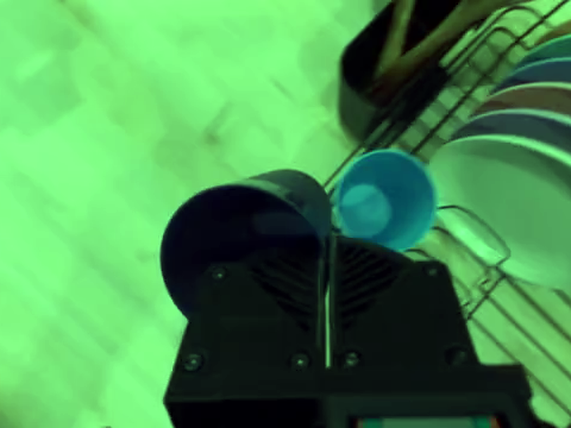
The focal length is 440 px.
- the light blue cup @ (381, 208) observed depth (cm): 40.7
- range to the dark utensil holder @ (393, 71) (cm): 34.0
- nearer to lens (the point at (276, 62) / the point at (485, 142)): point at (485, 142)
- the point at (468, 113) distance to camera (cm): 43.0
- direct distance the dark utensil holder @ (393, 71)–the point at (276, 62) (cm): 14.0
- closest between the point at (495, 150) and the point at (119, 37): point at (495, 150)
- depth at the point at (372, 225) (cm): 40.9
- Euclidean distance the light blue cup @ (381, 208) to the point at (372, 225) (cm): 1.8
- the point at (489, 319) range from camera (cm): 42.8
